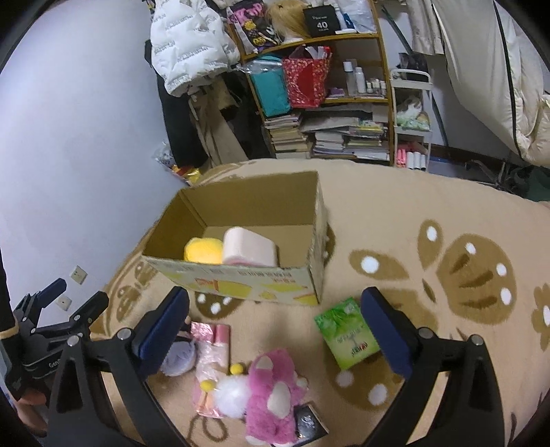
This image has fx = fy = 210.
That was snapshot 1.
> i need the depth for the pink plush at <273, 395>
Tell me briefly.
It's 0.157 metres away.
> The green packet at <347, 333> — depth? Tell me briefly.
I'd estimate 0.201 metres.
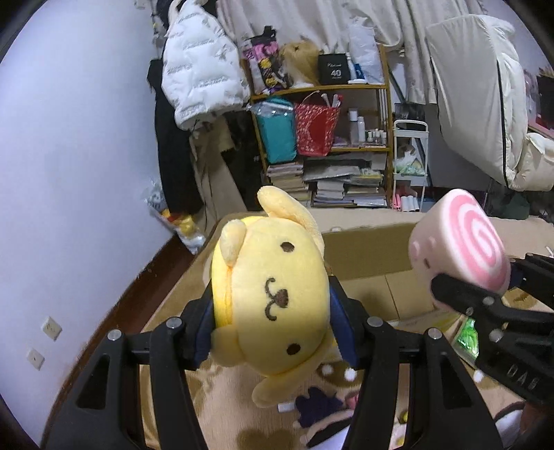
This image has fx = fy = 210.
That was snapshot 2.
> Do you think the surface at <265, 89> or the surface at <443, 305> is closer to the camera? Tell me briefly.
The nearer one is the surface at <443, 305>.
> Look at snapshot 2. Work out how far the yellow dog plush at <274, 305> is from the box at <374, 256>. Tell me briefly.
My estimate is 0.265 metres.
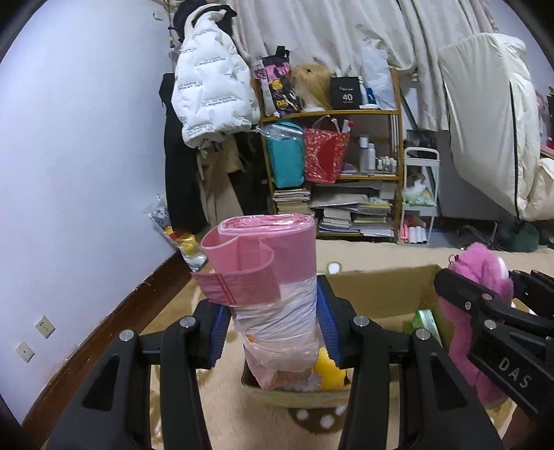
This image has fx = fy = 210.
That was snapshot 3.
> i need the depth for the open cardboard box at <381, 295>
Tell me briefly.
I'd say 0.258 metres.
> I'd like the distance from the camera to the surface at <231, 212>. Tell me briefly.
Approximately 1.108 metres.
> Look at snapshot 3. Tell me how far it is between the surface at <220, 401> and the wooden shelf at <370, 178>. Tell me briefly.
I get 1.024 metres.
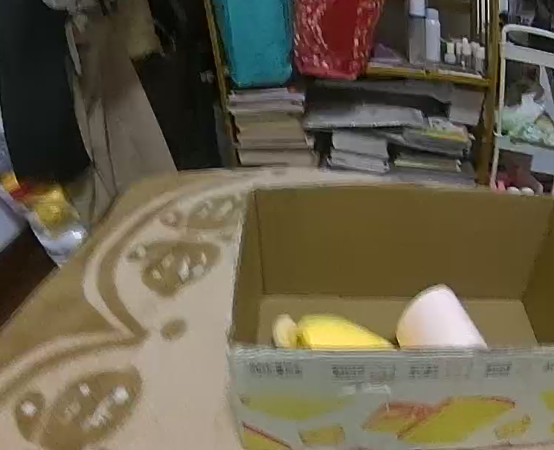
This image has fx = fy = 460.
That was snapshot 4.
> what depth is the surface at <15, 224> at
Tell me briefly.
Estimated at 1.184 metres.
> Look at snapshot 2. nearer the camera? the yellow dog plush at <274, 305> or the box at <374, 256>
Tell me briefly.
That would be the yellow dog plush.
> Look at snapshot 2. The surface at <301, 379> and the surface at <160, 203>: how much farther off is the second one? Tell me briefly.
Depth difference is 0.891 metres.
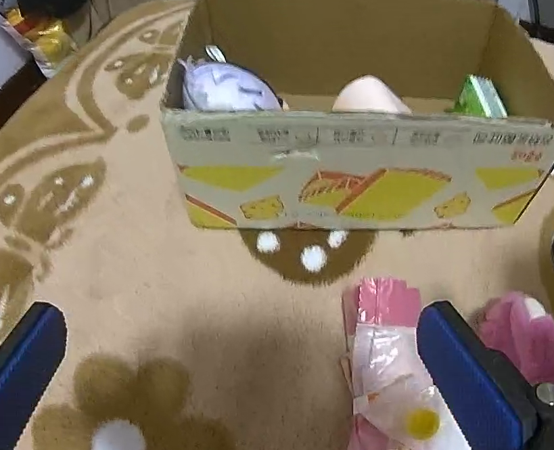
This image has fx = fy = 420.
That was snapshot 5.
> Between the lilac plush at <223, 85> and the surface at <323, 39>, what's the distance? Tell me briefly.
My estimate is 0.135 metres.
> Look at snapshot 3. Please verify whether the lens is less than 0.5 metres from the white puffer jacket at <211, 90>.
no
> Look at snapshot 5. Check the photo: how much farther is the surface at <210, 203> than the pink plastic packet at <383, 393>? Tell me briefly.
I'd say 0.058 metres.
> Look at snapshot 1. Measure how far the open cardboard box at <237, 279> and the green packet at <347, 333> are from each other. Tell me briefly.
Somewhere around 0.138 metres.
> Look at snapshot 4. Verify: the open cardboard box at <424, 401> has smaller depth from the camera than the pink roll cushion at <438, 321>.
yes
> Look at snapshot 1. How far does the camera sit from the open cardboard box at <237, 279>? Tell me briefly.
Somewhere near 0.232 metres.
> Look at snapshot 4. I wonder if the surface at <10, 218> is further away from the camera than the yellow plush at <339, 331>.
yes
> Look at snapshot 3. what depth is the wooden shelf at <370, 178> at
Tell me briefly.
It's 0.945 metres away.
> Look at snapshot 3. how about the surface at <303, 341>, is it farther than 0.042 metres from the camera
yes
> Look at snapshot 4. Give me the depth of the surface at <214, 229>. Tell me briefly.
The camera is 0.508 metres from the surface at <214, 229>.
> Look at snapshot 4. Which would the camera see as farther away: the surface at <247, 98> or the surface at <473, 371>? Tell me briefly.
It would be the surface at <247, 98>.
